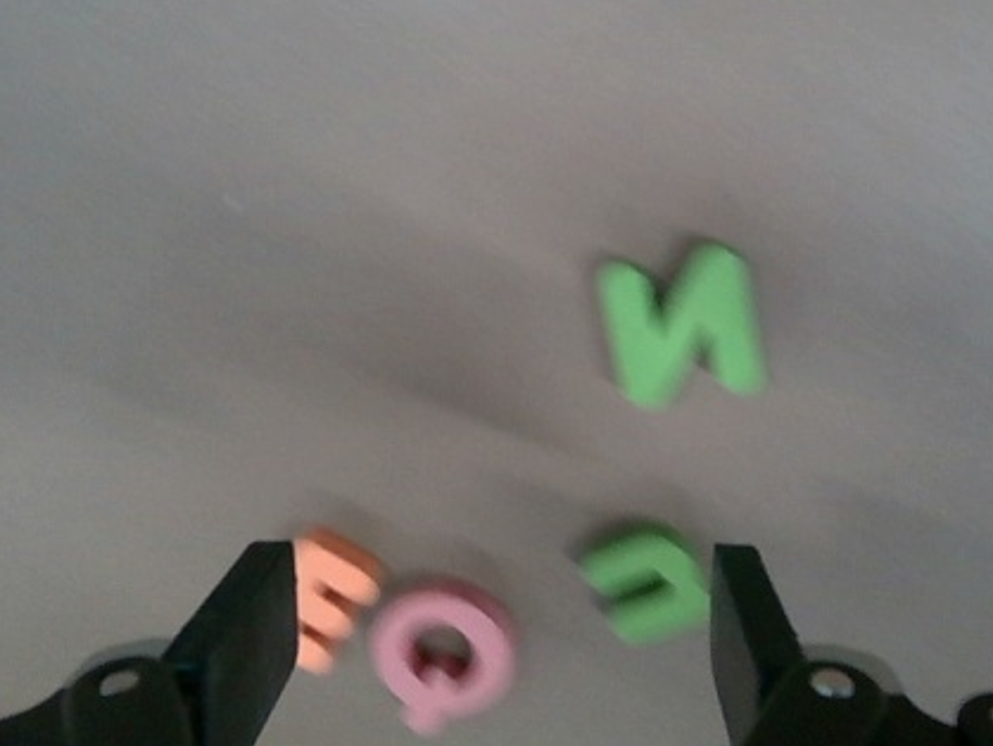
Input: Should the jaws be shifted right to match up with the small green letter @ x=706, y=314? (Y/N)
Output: Y
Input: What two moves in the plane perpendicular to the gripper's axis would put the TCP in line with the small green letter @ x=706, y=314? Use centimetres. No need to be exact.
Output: right 4, up 5
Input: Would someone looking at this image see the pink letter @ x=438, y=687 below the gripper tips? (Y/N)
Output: Y
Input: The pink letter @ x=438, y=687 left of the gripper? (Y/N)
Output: Y
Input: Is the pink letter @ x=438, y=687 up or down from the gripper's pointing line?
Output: down
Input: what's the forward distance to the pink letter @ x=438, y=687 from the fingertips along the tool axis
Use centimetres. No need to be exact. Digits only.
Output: 5
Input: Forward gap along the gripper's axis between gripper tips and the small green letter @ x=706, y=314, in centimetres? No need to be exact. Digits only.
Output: 4
